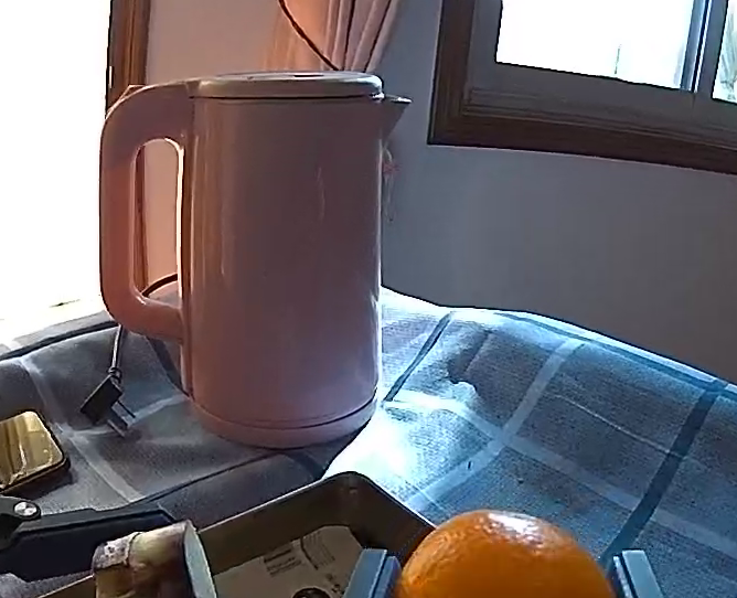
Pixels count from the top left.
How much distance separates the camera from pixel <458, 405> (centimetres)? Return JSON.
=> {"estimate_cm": 45.2}
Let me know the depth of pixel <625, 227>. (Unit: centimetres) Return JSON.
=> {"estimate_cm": 132.2}
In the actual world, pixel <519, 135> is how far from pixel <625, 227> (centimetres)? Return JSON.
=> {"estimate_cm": 31.9}
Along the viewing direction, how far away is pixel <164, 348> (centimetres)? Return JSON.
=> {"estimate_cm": 51.7}
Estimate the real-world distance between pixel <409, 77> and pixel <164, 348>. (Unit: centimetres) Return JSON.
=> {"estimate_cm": 75.1}
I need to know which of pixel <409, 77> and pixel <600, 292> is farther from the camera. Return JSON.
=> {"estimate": "pixel <600, 292>"}
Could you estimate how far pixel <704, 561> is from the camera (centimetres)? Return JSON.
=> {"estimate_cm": 31.2}
